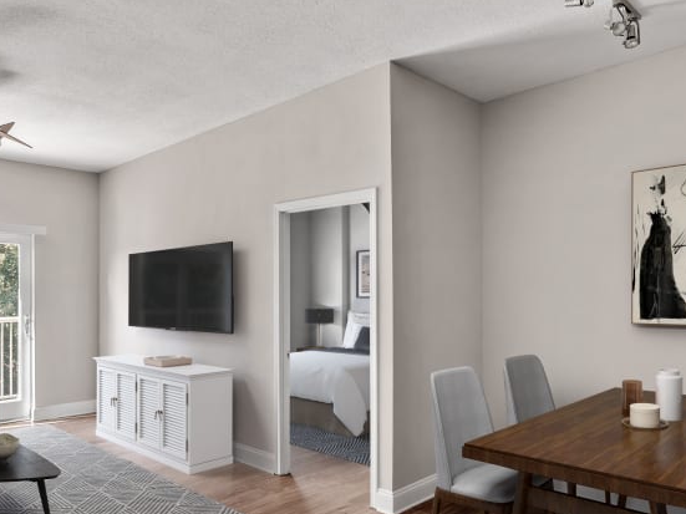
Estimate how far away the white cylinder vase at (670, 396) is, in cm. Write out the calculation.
Endpoints: (668, 368), (668, 423)
Actual span: about 24.4 cm
Span in pixels = 423 - 368 = 55 px
Focal length: about 590 px
Distance = focal length * actual span / span in pixels = 590 * 24.4 / 55 = 261.7 cm
